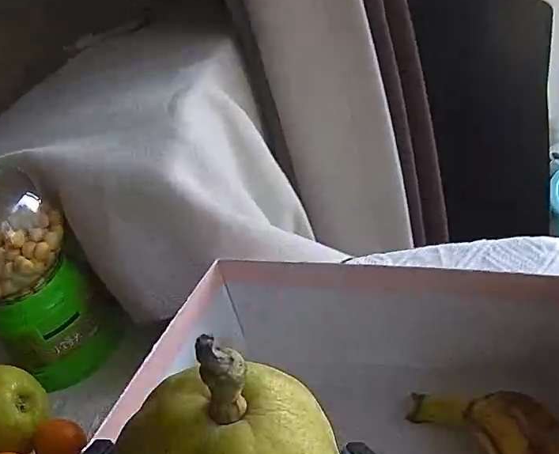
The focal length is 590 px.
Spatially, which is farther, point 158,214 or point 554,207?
point 554,207

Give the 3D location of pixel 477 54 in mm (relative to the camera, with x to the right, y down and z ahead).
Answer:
(303, -270, 845)

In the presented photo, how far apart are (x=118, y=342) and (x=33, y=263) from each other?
87mm

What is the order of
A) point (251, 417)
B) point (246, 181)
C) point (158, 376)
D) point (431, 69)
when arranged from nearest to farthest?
point (251, 417)
point (158, 376)
point (246, 181)
point (431, 69)

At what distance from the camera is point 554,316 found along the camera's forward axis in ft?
0.790

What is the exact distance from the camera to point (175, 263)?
1.070 ft

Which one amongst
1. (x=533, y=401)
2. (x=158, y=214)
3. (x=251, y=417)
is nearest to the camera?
(x=251, y=417)

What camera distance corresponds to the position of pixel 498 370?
26.7 centimetres

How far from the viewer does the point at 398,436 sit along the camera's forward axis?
0.263 meters

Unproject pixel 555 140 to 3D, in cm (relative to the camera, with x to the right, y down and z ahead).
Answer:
(67.3, -22.8, 132.4)

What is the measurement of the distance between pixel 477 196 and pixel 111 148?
0.769m

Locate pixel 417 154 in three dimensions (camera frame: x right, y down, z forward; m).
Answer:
(0.132, -0.071, 0.554)

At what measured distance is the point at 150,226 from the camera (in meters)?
0.327

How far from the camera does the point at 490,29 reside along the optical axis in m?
0.822

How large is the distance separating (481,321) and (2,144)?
0.342 meters

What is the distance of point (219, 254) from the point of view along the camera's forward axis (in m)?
0.328

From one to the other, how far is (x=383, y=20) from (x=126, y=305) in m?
0.322

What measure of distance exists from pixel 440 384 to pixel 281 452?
0.623ft

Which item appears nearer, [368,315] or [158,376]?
[158,376]

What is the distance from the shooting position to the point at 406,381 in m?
0.288

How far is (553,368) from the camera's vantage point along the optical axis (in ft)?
0.801

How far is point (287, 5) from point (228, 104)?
0.115 metres

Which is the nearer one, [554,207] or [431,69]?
[431,69]
